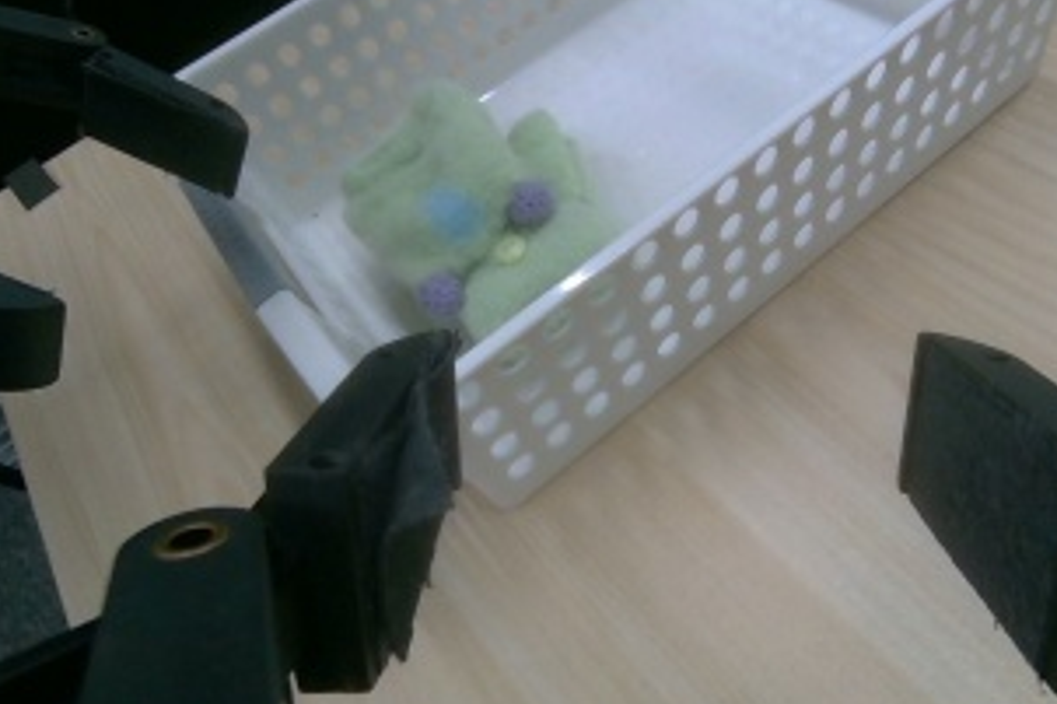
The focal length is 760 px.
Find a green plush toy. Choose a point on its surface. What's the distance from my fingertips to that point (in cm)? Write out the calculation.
Where the fingertips would meet: at (670, 387), depth ≈ 11.2 cm
Green plush toy: at (470, 204), depth ≈ 25.5 cm
Ahead = object depth − fingertip depth = 25.5 − 11.2 = 14.3 cm
Right of the fingertips ≈ -5.5 cm
Down from the fingertips ≈ -5.1 cm
Distance = √(ahead² + right² + down²) = √(14.3² + (-5.5)² + (-5.1)²) = 16.1 cm
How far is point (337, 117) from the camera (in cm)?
34.0
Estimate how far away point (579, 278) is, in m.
0.187
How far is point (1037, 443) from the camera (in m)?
0.075
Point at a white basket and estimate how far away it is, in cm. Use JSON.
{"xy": [764, 54], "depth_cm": 33.8}
